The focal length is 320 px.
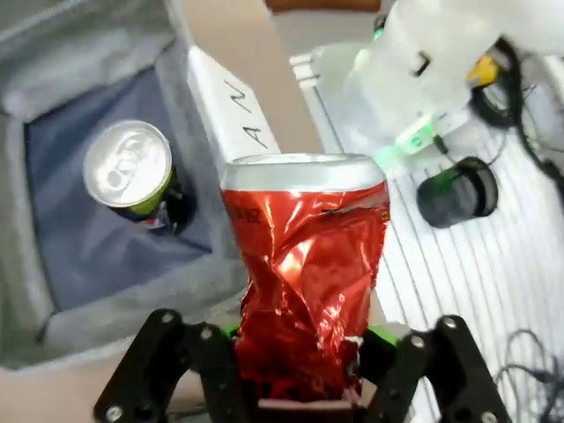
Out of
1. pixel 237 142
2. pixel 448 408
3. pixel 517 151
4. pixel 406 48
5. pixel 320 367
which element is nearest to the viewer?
pixel 448 408

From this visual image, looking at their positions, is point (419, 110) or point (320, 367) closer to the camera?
point (320, 367)

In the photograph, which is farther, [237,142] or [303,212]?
[237,142]

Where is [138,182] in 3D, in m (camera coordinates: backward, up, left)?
(-0.156, 0.017, 0.075)

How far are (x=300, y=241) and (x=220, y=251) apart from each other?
0.176 metres

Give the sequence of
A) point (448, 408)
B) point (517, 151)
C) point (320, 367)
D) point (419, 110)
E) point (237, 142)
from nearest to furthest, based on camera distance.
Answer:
point (448, 408), point (320, 367), point (237, 142), point (419, 110), point (517, 151)

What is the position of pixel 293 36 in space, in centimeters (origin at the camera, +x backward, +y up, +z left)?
(-125.9, 79.3, -5.3)

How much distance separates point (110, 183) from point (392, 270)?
1.222 feet

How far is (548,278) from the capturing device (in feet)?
1.451

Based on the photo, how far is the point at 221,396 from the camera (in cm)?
7.5

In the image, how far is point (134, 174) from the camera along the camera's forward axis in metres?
0.156

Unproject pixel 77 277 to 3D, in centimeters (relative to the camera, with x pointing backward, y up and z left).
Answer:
(-24.3, -5.5, 18.4)

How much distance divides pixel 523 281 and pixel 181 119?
0.577 meters

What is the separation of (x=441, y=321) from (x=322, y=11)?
5.189 ft

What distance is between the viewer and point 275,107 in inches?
11.72

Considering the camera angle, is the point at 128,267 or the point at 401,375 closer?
the point at 401,375

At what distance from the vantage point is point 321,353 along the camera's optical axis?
0.299 feet

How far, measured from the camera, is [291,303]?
0.298 feet

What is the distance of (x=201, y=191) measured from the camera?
0.872ft

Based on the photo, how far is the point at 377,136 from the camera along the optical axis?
0.433 m

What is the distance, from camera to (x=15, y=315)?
0.607 ft

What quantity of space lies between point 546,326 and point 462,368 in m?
0.578

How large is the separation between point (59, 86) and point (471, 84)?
1.941 ft
